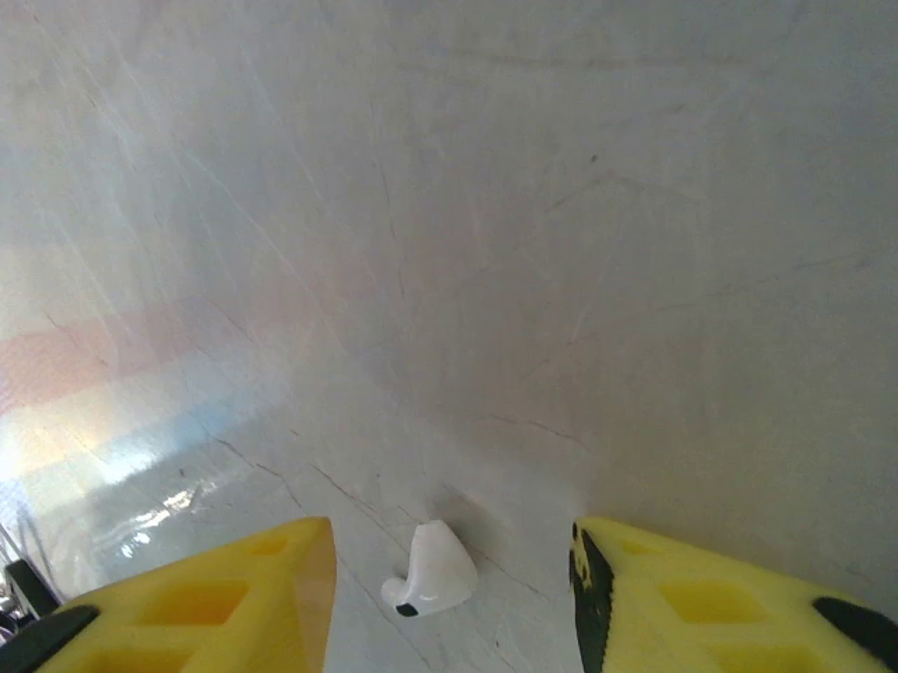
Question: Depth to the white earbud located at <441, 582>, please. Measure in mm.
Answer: 105 mm, roughly.

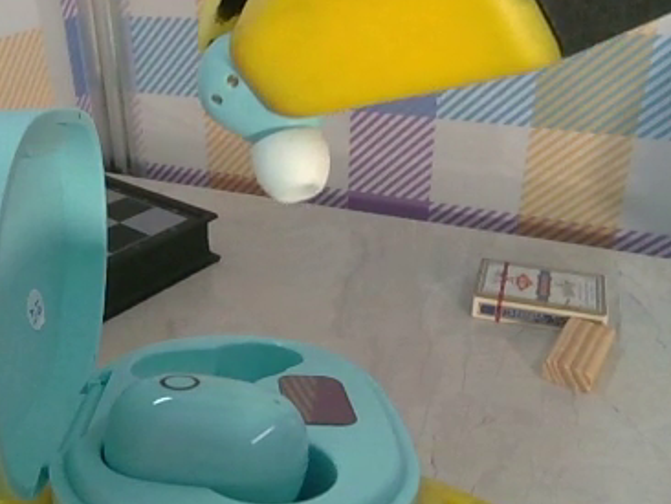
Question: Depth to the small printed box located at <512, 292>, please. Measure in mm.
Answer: 515 mm, roughly.

